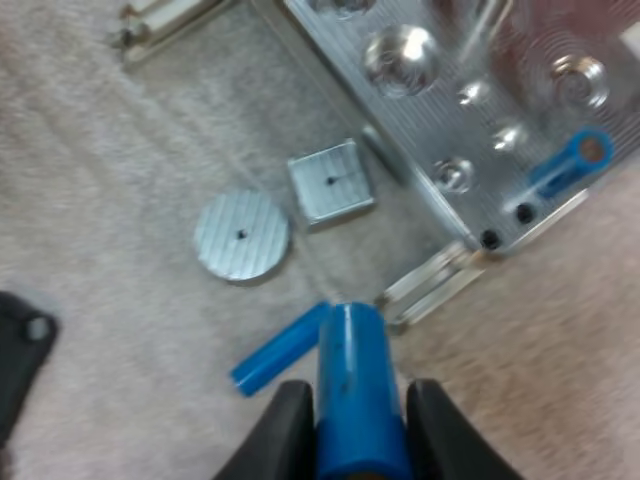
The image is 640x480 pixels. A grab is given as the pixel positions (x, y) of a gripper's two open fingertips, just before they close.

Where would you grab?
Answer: [[534, 139], [589, 205]]

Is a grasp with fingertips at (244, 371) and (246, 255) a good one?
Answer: No

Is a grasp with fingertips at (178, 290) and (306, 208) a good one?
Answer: No

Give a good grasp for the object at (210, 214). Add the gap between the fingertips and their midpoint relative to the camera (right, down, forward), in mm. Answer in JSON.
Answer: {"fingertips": [[243, 299], [245, 189]], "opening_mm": 64, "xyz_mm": [-48, -4, 346]}

